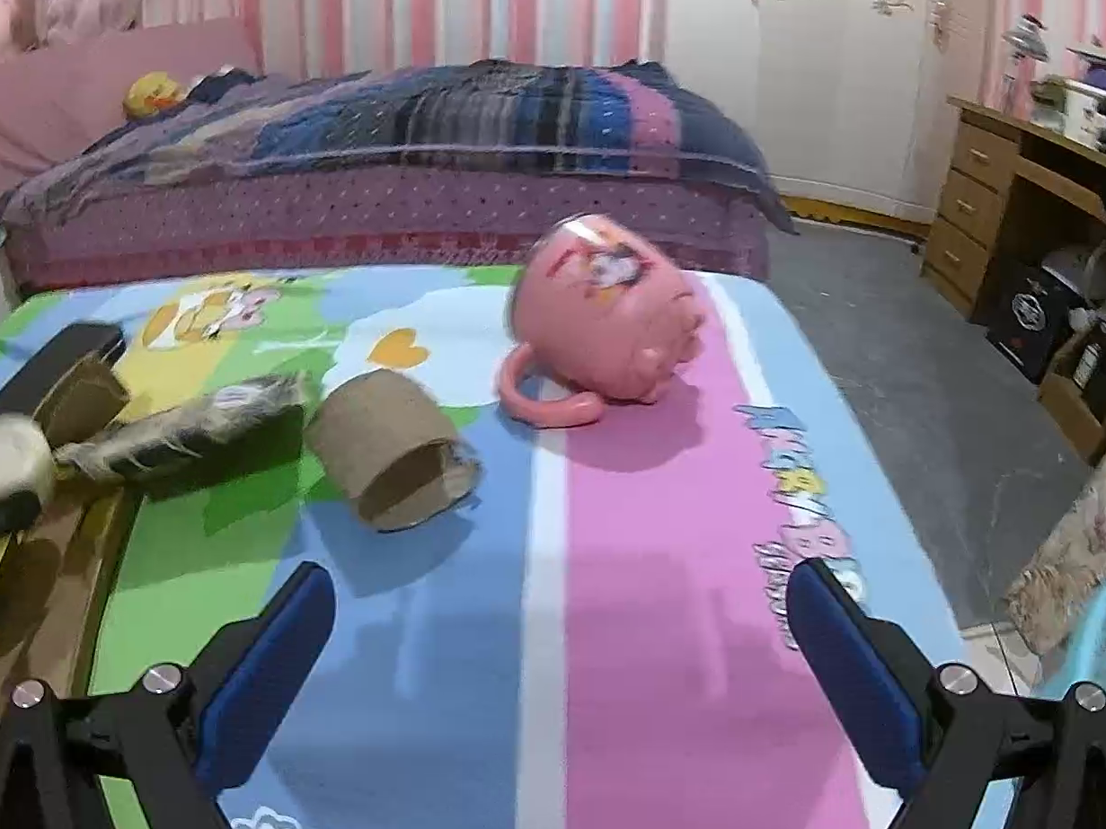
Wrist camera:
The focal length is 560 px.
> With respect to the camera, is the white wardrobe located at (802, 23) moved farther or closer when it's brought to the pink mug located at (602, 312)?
Closer
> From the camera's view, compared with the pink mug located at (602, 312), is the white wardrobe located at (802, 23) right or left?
Right
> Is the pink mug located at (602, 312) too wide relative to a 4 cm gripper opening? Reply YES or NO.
YES
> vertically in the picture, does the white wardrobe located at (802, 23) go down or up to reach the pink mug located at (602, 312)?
Down
